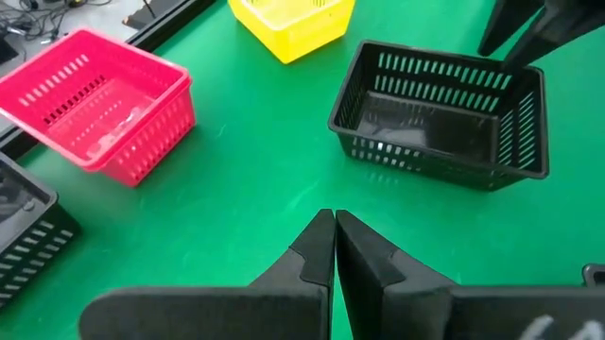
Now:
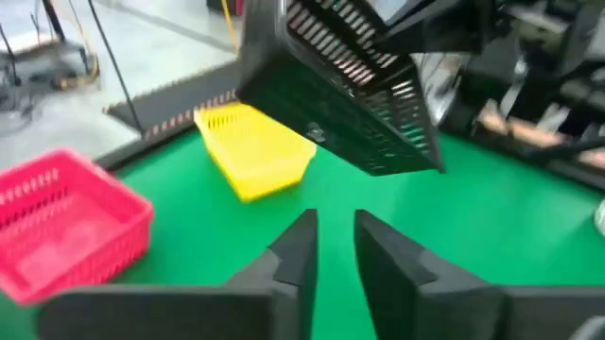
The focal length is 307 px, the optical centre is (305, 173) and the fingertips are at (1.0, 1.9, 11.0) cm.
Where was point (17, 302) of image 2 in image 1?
[82, 167]
